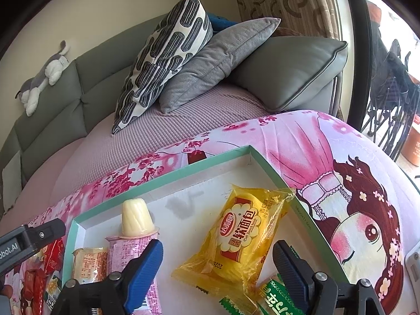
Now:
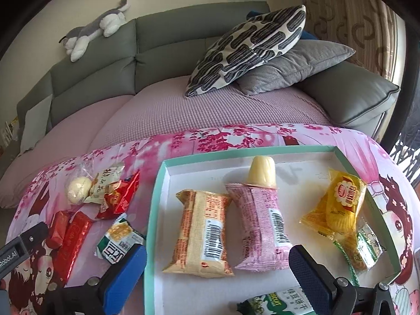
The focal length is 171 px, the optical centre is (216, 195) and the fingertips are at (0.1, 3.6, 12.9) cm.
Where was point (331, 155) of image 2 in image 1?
[249, 159]
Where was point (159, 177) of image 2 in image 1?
[70, 236]
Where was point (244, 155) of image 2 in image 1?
[136, 195]
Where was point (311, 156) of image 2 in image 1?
[219, 169]
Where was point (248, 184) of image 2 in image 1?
[120, 236]
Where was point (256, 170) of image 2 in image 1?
[123, 218]
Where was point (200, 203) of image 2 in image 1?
[78, 264]
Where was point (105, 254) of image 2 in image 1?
[47, 305]
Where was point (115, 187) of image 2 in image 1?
[44, 250]
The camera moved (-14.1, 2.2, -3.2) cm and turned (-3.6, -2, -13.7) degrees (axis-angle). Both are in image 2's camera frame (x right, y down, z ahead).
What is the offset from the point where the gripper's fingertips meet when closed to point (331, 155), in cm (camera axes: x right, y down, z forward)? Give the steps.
Same point in image 1: (249, 159)
Lens distortion: too large to triangulate
Estimated depth ≈ 24.3 cm
Right of the camera ≈ 20.1 cm
Down from the camera ≈ -6.8 cm
From the fingertips = (right, down, depth) - fingertips = (20.1, -6.8, 24.3) - (0.1, 3.6, 12.9) = (20.0, -10.4, 11.4) cm
Is that point where the fingertips would close? no
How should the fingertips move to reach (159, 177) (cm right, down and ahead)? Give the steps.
Same point in image 1: (70, 236)
Lens distortion: too large to triangulate
Estimated depth ≈ 22.1 cm
Right of the camera ≈ -7.7 cm
Down from the camera ≈ -2.4 cm
From the fingertips = (right, down, depth) - fingertips = (-7.7, -2.4, 22.1) - (0.1, 3.6, 12.9) = (-7.8, -6.0, 9.2) cm
Is that point where the fingertips would close? no
